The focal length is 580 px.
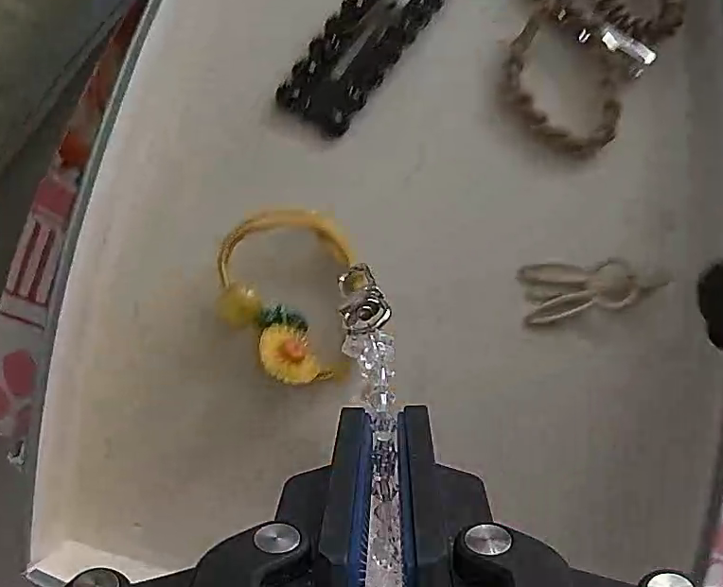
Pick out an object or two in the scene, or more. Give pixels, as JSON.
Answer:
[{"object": "yellow flower hair tie", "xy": [276, 290]}]

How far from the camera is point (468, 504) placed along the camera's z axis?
0.089m

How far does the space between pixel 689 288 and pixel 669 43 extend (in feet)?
0.356

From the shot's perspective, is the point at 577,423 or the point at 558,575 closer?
the point at 558,575

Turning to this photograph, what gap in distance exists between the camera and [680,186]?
0.204 meters

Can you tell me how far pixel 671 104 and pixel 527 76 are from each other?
6.6 cm

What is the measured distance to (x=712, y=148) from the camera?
19.6cm

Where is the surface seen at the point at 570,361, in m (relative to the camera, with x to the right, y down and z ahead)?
(0.071, 0.024, 0.191)

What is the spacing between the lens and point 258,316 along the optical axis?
17.6 centimetres

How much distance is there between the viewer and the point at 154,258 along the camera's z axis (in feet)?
0.600

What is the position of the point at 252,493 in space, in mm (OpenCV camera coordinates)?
(-35, 64, 177)

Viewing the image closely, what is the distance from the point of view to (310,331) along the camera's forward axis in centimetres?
18.4

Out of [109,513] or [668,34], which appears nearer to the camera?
[109,513]

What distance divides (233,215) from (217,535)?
105 millimetres

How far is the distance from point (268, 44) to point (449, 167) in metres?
0.080

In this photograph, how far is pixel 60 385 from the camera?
0.155 metres

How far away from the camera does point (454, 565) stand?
0.251ft

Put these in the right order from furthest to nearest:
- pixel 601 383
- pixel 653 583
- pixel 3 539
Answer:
1. pixel 3 539
2. pixel 601 383
3. pixel 653 583
